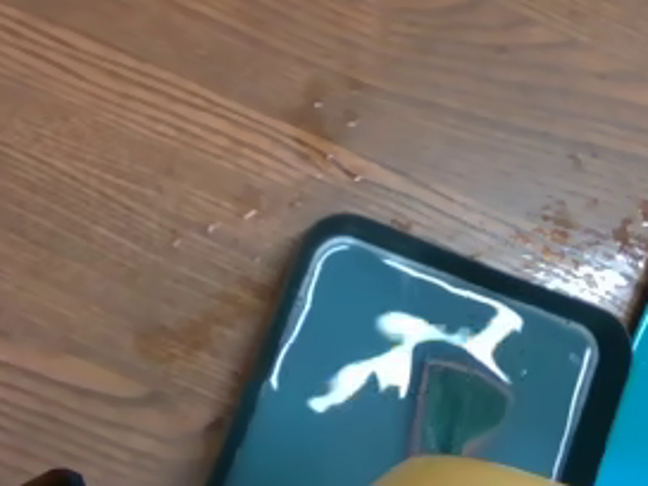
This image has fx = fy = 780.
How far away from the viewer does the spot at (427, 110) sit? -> 45.2 centimeters
